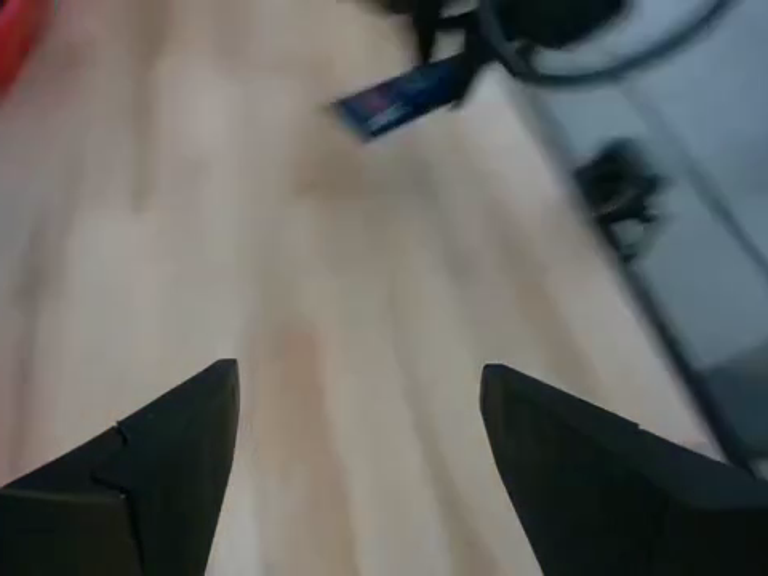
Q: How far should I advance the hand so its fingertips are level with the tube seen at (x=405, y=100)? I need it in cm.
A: 29.0 cm.
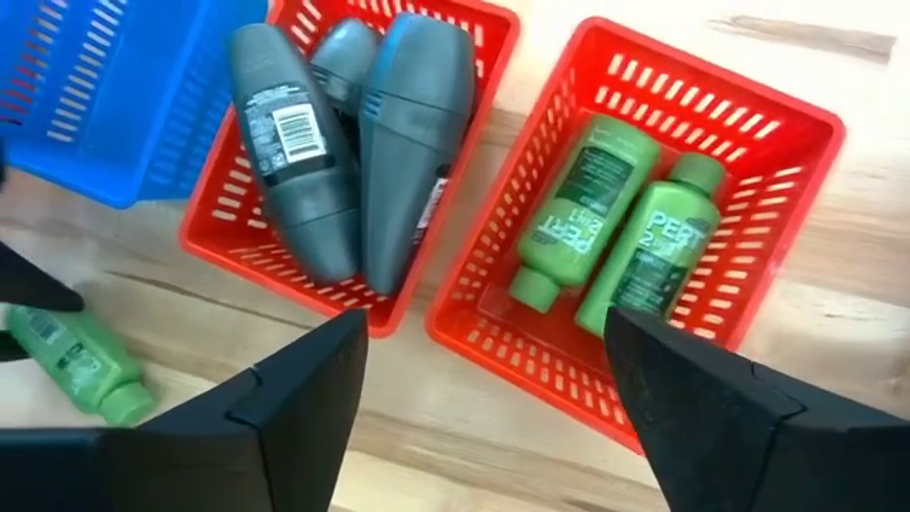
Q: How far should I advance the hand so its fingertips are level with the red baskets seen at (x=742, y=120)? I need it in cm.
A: 11.8 cm.
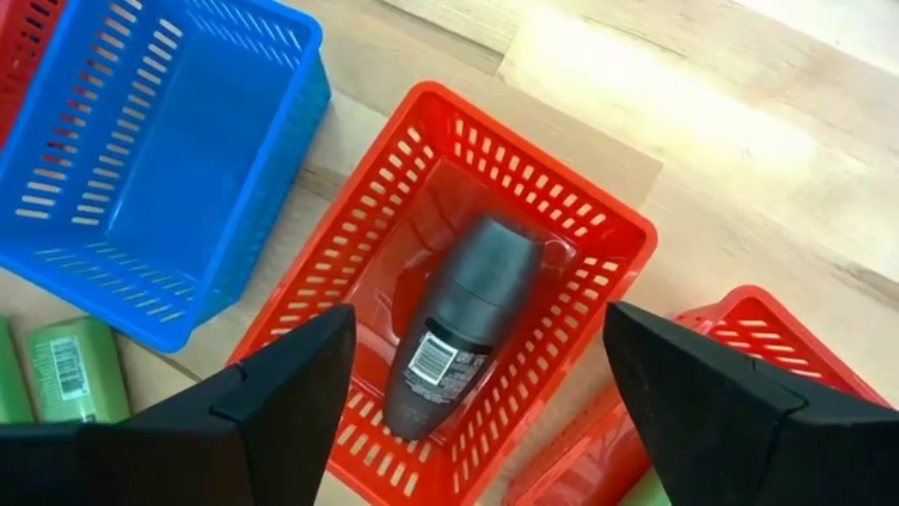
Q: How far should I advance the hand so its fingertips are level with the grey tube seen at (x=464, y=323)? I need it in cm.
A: 7.2 cm.
